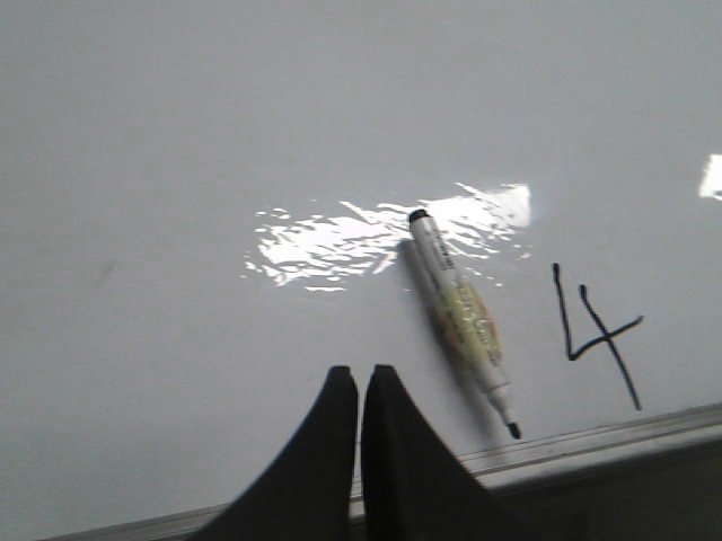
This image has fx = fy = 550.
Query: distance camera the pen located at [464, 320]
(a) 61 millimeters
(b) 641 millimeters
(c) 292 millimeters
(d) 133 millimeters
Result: c
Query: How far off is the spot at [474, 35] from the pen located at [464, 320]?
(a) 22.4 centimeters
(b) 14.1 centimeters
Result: a
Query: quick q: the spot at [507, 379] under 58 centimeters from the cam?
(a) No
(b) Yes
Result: b
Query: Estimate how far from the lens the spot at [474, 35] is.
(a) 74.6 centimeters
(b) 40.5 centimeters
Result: b
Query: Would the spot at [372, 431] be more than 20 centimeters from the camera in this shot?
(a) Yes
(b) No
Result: b
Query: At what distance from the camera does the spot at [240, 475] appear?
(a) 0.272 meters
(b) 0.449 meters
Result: a
